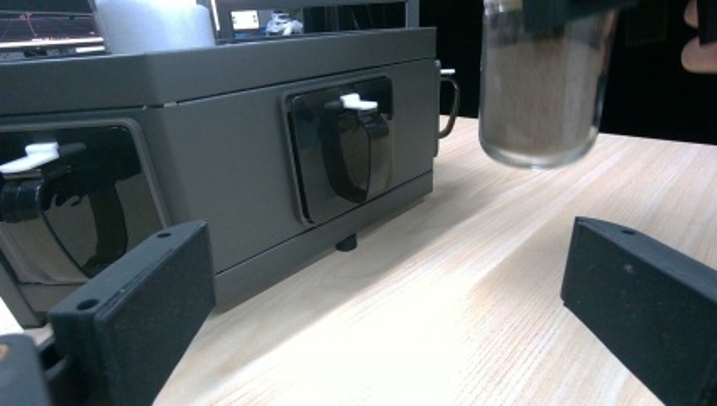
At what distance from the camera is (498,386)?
0.518ft

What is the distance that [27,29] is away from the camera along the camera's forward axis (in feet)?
4.918

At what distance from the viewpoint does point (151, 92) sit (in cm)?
14.9

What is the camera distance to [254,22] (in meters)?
1.906

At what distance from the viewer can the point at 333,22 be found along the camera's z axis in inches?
51.28

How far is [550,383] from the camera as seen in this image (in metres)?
0.158
